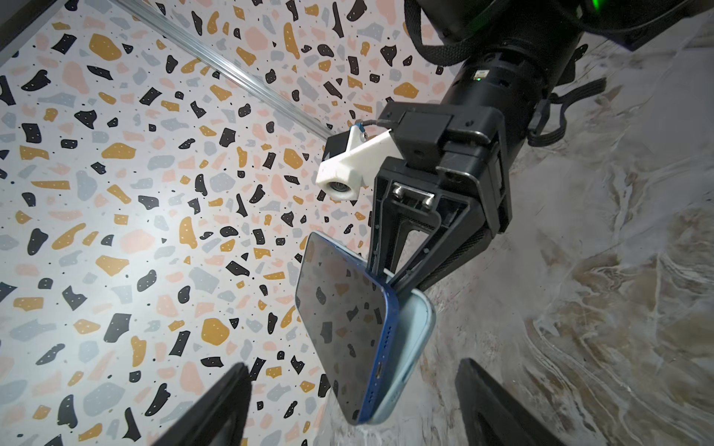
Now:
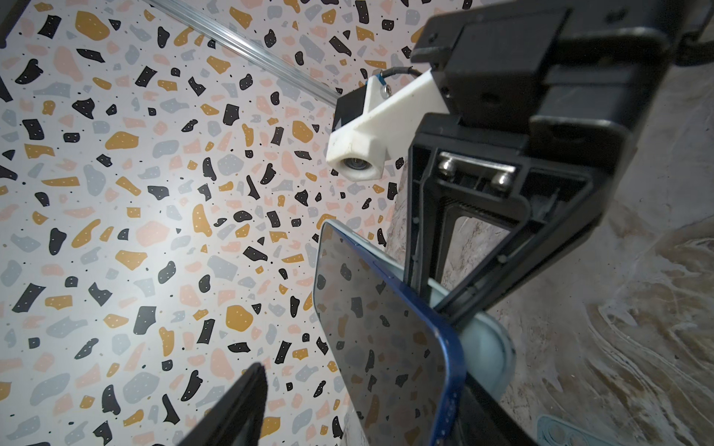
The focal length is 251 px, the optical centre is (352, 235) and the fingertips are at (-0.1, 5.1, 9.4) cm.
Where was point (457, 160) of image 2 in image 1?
[404, 188]
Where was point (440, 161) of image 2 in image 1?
[394, 188]
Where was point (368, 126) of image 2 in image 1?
[349, 160]
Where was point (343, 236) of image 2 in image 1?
[324, 241]
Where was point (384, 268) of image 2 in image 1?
[354, 261]
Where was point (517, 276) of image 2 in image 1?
[436, 264]
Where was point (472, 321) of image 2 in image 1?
[411, 296]
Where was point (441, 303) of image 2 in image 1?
[390, 282]
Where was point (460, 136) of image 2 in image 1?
[405, 173]
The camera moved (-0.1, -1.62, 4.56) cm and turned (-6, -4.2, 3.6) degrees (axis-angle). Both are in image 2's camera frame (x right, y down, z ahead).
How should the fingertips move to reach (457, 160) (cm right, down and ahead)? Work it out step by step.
Same point in image 1: (404, 188)
Lens distortion: small
Without the rotation = (404, 188) rotated by (6, 4.2, -3.6) degrees = (421, 155)
Disparity in x = 421 - 457 = -36 px
Pixels from centre = 421 - 352 = 69 px
Depth = (focal length × move right - pixels from centre × move ahead) / disparity = (251 × (-0.1) - 69 × 4.56) / (-36) = (-25.1 - 314.64) / (-36) = -339.74 / (-36) = 9.4 cm
Right of the camera ≈ 4.0 cm
Down from the camera ≈ -2.6 cm
Offset = (right, down, depth) - fingertips = (4.0, -2.6, 9.4) - (-0.1, 5.1, 9.4) = (4.1, -7.7, 0.0) cm
If I closed now, would that point be between the fingertips? no
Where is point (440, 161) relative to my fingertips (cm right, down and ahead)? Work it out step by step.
Same point in image 1: (394, 188)
Lens distortion: small
Without the rotation = (394, 188) rotated by (6, 4.2, -3.6) degrees = (411, 156)
Disparity in x = 411 - 440 = -29 px
Pixels from centre = 411 - 352 = 59 px
Depth = (focal length × move right - pixels from centre × move ahead) / disparity = (251 × (-0.1) - 59 × 4.56) / (-29) = (-25.1 - 269.04) / (-29) = -294.14 / (-29) = 10.1 cm
Right of the camera ≈ 3.6 cm
Down from the camera ≈ -2.8 cm
Offset = (right, down, depth) - fingertips = (3.6, -2.8, 10.1) - (-0.1, 5.1, 9.4) = (3.7, -7.9, 0.7) cm
If I closed now, would that point be between the fingertips? no
